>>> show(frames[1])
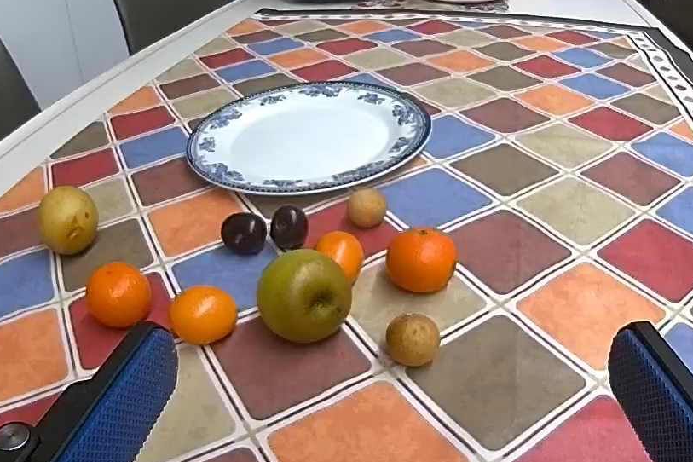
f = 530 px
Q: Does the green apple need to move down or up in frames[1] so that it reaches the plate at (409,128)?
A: up
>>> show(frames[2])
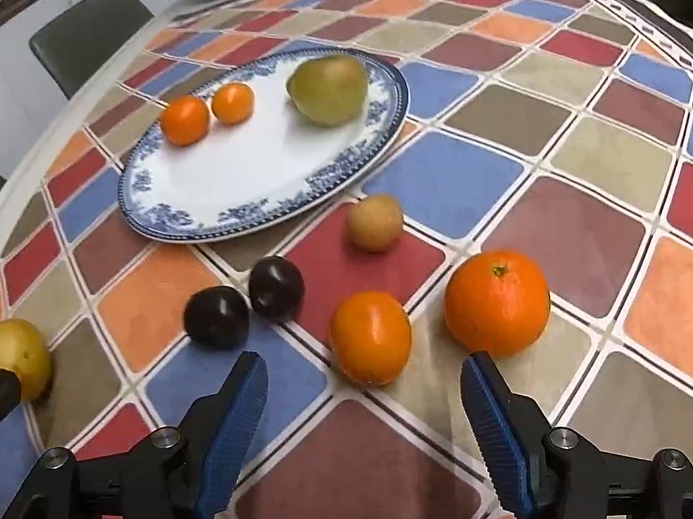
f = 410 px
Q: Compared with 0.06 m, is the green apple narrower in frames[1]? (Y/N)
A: Y.
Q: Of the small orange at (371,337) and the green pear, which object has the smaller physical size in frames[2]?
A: small orange
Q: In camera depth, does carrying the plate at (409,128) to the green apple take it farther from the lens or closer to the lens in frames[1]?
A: closer
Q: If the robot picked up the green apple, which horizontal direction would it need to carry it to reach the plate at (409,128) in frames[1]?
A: right
